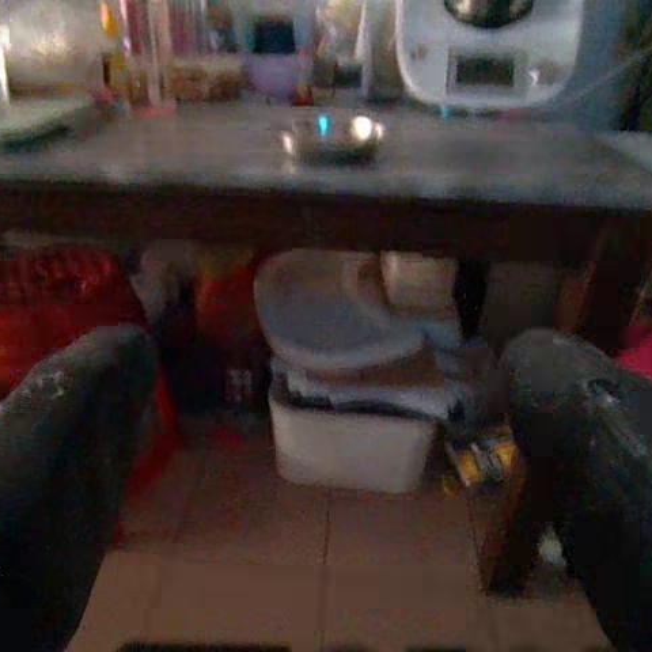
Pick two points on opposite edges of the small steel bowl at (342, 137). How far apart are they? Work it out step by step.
Real size ≈ 11.7 cm
Edges: (280, 137), (383, 137)
Size in pixels = 383 − 280 = 103 px
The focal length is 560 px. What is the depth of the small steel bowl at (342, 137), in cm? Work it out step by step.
Depth = focal length × real size ÷ size in pixels = 560 × 11.7 ÷ 103 = 63.6 cm
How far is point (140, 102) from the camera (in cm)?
86.0
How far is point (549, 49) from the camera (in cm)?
87.1
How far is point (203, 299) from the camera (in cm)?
116.7
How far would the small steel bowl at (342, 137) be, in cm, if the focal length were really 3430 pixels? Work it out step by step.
Depth = focal length × real size ÷ size in pixels = 3430 × 11.7 ÷ 103 = 389.6 cm
